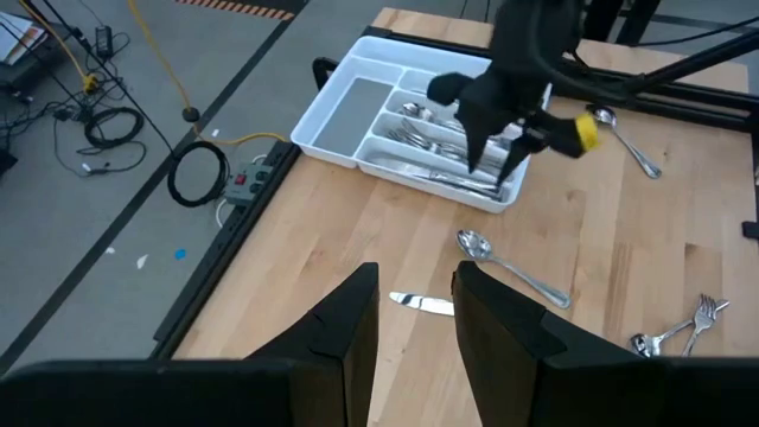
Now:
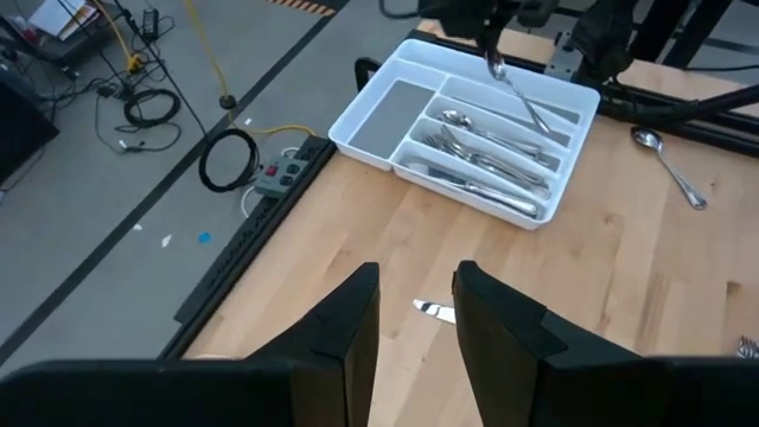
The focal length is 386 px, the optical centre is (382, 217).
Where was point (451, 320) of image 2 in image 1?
[430, 310]
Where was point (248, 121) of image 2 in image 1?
[215, 132]
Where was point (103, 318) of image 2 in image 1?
[82, 348]
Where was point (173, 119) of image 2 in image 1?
[137, 137]
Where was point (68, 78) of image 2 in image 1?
[20, 104]
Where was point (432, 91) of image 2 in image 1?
[390, 86]
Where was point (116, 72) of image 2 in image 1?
[72, 94]
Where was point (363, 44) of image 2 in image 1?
[325, 45]
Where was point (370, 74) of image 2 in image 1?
[328, 73]
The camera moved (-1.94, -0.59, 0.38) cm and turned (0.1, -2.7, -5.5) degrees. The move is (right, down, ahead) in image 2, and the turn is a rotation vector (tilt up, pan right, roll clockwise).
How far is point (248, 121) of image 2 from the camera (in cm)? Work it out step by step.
In image 1: (215, 132)
Lens distortion: small
Corrected for the turn = (215, 132) rotated by (-0.1, 2.7, 5.5) degrees = (245, 120)
Parallax in x = 245 - 248 = -3 px, too small to triangulate
Depth by eye ≈ 201.6 cm
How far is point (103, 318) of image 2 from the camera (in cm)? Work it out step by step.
In image 1: (82, 348)
Lens distortion: small
Corrected for the turn = (82, 348) rotated by (-0.1, 2.7, 5.5) degrees = (99, 317)
Parallax in x = 99 - 103 = -4 px, too small to triangulate
Depth by eye ≈ 149.7 cm
